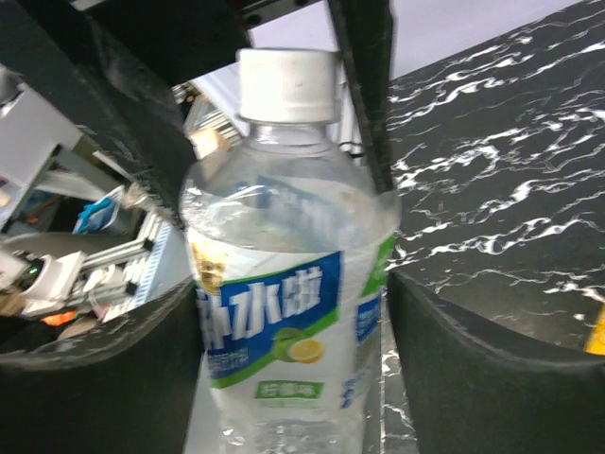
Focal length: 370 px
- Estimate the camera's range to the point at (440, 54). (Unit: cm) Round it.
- 65 cm
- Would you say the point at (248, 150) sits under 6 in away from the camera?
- yes
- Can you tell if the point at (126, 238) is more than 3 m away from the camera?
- no
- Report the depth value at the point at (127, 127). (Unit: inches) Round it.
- 4 in
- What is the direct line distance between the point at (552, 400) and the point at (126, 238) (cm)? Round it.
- 197 cm
